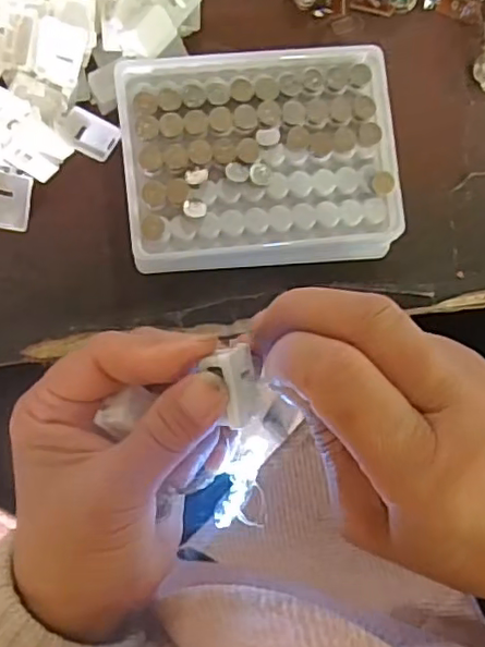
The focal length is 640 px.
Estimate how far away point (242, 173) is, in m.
0.300
